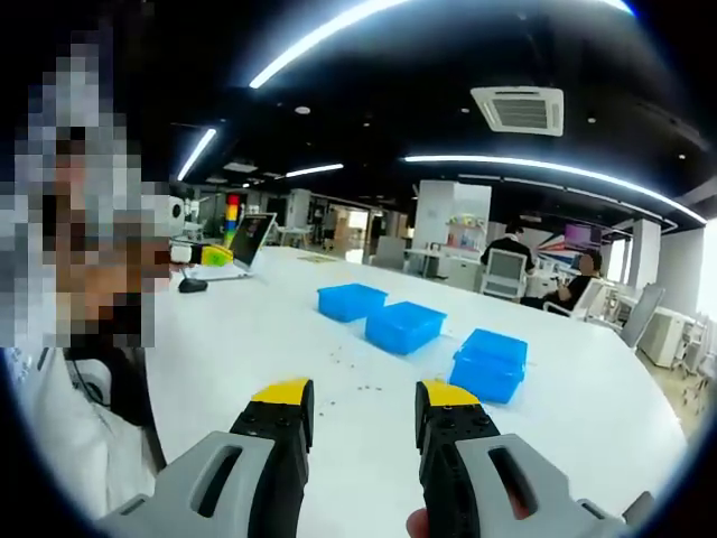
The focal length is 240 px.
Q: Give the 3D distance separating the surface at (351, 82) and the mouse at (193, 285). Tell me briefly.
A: From the surface at (351, 82) to the mouse at (193, 285) it is 259.3 cm.
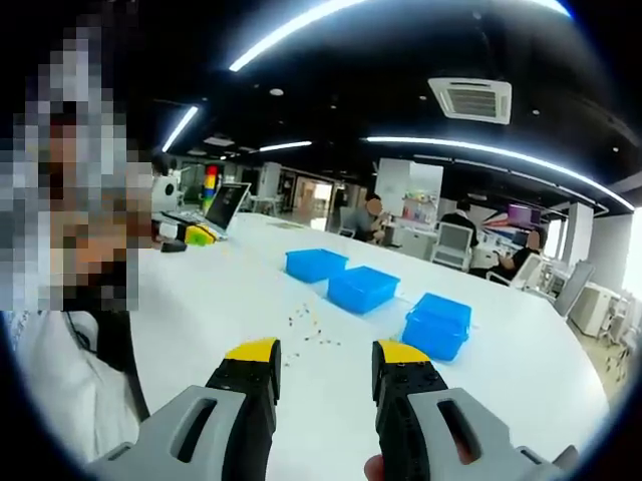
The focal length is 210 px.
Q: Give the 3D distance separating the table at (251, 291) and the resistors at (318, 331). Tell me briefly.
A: From the table at (251, 291) to the resistors at (318, 331) it is 18.3 cm.
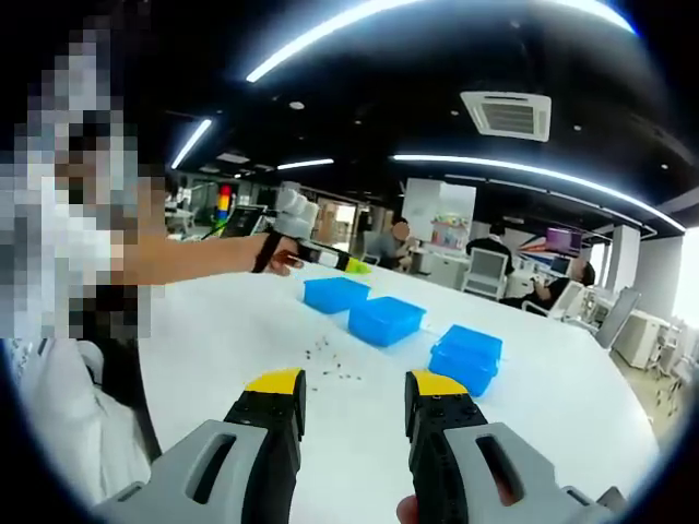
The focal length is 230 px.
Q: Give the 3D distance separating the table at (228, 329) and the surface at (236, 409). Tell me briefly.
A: From the table at (228, 329) to the surface at (236, 409) it is 35.9 cm.
